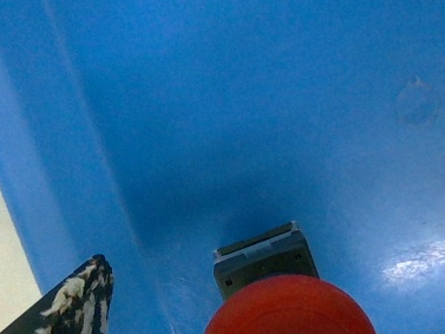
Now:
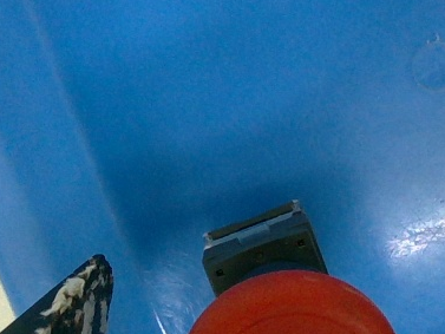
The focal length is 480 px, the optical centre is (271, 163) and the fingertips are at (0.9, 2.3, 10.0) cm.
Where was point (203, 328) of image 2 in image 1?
[217, 323]
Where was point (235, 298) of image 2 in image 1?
[243, 297]
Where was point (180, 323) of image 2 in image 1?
[190, 332]
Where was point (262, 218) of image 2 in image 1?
[265, 237]
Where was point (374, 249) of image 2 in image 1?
[364, 266]
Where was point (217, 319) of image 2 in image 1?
[229, 314]
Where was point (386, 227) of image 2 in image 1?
[374, 246]
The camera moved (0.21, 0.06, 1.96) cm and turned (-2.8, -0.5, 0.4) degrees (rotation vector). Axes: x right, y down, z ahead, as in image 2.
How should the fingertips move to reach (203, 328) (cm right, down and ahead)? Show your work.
Same point in image 1: (217, 323)
Lens distortion: small
With the camera's turn undone = (217, 323) rotated by (2.8, 0.5, -0.4) degrees = (223, 298)
Parallax in y = 298 − 328 = -30 px
Pixels from centre = 298 − 163 = 135 px
Depth = (focal length × move down − pixels from centre × move ahead) ÷ parallax = (480 × 0.06 − 135 × 1.96) ÷ (-30) = (28.8 − 264.6) ÷ (-30) = -235.8 ÷ (-30) = 7.9 cm
Right of the camera = (x − centre x) × depth ÷ focal length = (203 − 271) × 7.9 ÷ 480 = -1.1 cm
Down from the camera = (y − centre y) × depth ÷ focal length = (328 − 163) × 7.9 ÷ 480 = 2.7 cm
From the fingertips = (right, down, depth) − fingertips = (-1.1, 2.7, 7.9) − (0.9, 2.3, 10.0) = (-2.0, 0.4, -2.1) cm
Between the fingers? yes
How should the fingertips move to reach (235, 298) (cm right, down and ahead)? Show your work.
Same point in image 1: (243, 297)
Lens distortion: small
With the camera's turn undone = (243, 297) rotated by (2.8, 0.5, -0.4) degrees = (248, 272)
Parallax in y = 272 − 298 = -26 px
Pixels from centre = 272 − 163 = 109 px
Depth = (focal length × move down − pixels from centre × move ahead) ÷ parallax = (480 × 0.06 − 109 × 1.96) ÷ (-26) = (28.8 − 213.64) ÷ (-26) = -184.84 ÷ (-26) = 7.1 cm
Right of the camera = (x − centre x) × depth ÷ focal length = (235 − 271) × 7.1 ÷ 480 = -0.5 cm
Down from the camera = (y − centre y) × depth ÷ focal length = (298 − 163) × 7.1 ÷ 480 = 2.0 cm
From the fingertips = (right, down, depth) − fingertips = (-0.5, 2.0, 7.1) − (0.9, 2.3, 10.0) = (-1.4, -0.3, -2.9) cm
Between the fingers? maybe
